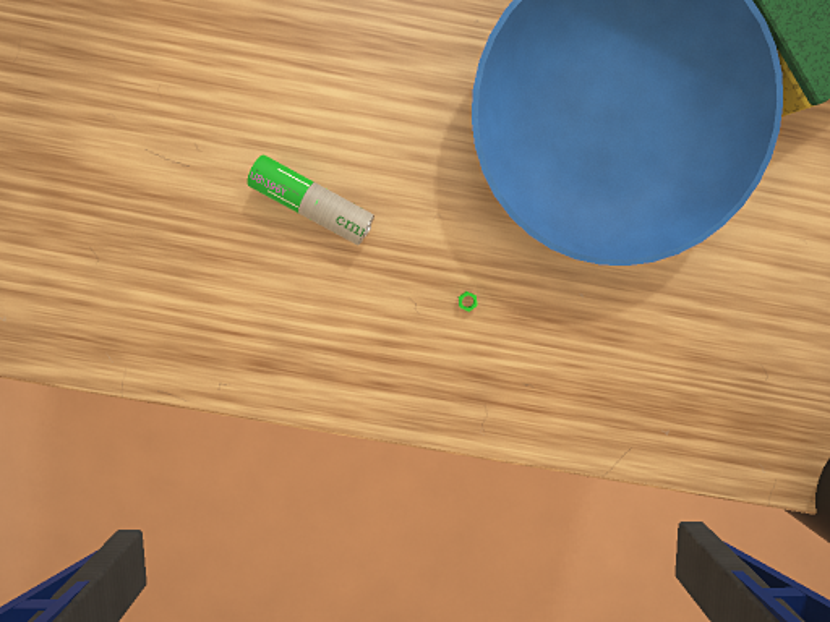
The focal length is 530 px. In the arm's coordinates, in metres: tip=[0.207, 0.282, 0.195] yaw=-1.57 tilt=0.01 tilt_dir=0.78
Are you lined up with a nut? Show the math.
Nut: pixel (474, 303)
Spot straight below the gripper: (412, 354)
Gap right in the image ≈ 0.034 m
Gap up in the image ≈ 0.029 m
Image right, in the arm's axes = (cos(yaw), sin(yaw)) = (cos(-1.57), sin(-1.57)) = (0.001, -1.000)
Image up, in the arm's axes = (-sin(yaw), cos(yaw)) = (1.000, 0.001)
Move = gap right × image right + gap up × image up = 0.034 × (0.001, -1.000) + 0.029 × (1.000, 0.001) = (0.029, -0.034) m
Target = tip + move = (0.207, 0.282) + (0.029, -0.034) = (0.236, 0.248) m
Length of the move = √(0.029² + (-0.034)²) = 0.045 m
Lined up (within 0.02 m)? 0.045 ≥ 0.02, so no
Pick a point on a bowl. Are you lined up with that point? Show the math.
Bowl: pixel (626, 120)
Spot straight below the gripper: (412, 354)
Gap right in the image ≈ 0.113 m
Gap up in the image ≈ 0.125 m
Image right, in the arm's axes = (cos(yaw), sin(yaw)) = (cos(-1.57), sin(-1.57)) = (0.001, -1.000)
Image up, in the arm's axes = (-sin(yaw), cos(yaw)) = (1.000, 0.001)
Move = gap right × image right + gap up × image up = 0.113 × (0.001, -1.000) + 0.125 × (1.000, 0.001) = (0.125, -0.113) m
Target = tip + move = (0.207, 0.282) + (0.125, -0.113) = (0.332, 0.169) m
Length of the move = √(0.125² + (-0.113)²) = 0.169 m
Lined up (within 0.02 m)? 0.169 ≥ 0.02, so no
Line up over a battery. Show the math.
Battery: pixel (310, 200)
Spot straight below the gripper: (412, 354)
Gap right in the image ≈ -0.051 m
Gap up in the image ≈ 0.084 m
Image right, in the arm's axes = (cos(yaw), sin(yaw)) = (cos(-1.57), sin(-1.57)) = (0.001, -1.000)
Image up, in the arm's axes = (-sin(yaw), cos(yaw)) = (1.000, 0.001)
Move = gap right × image right + gap up × image up = -0.051 × (0.001, -1.000) + 0.084 × (1.000, 0.001) = (0.084, 0.051) m
Target = tip + move = (0.207, 0.282) + (0.084, 0.051) = (0.291, 0.333) m
Length of the move = √(0.084² + 0.051²) = 0.098 m
Lined up to begin with (within 0.02 m)? 0.098 ≥ 0.02, so no
